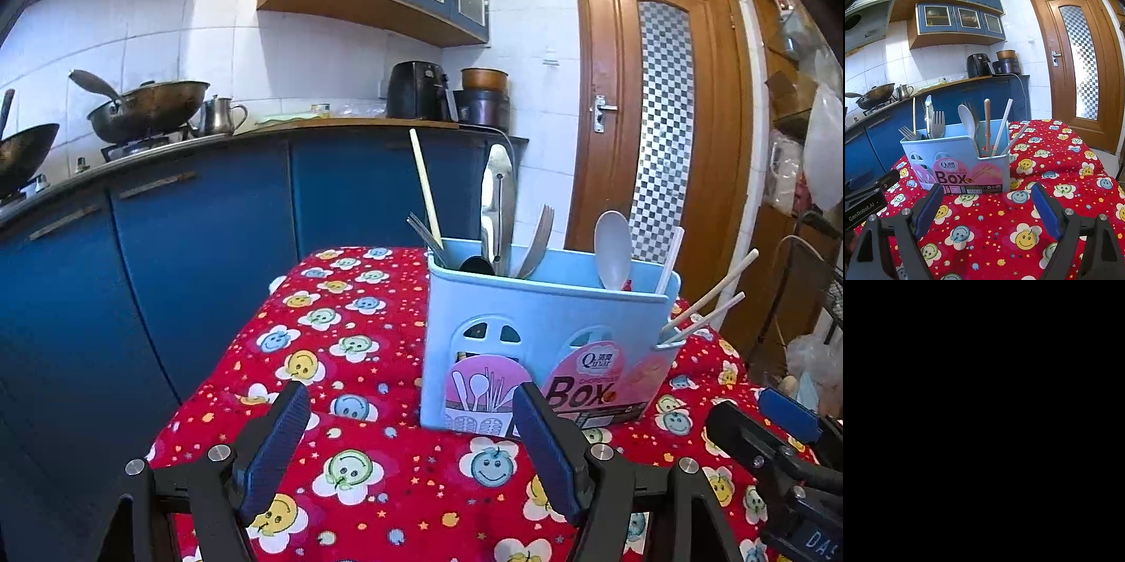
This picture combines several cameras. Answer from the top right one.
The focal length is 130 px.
Input: Is pixel x=977, y=56 nearer to the point the photo was taken from than pixel x=904, y=189?
Output: Nope
Input: Has pixel x=1028, y=135 got more than 82 cm of space between it and the camera?
Output: Nope
Input: depth from camera for pixel x=1006, y=45
Measure in cm.
Output: 138.0 cm
Input: Pixel x=967, y=118 and pixel x=935, y=51: which is further from the camera?
Output: Pixel x=935, y=51
Input: the depth at pixel x=1003, y=188? Measure in cm.
Output: 21.0 cm
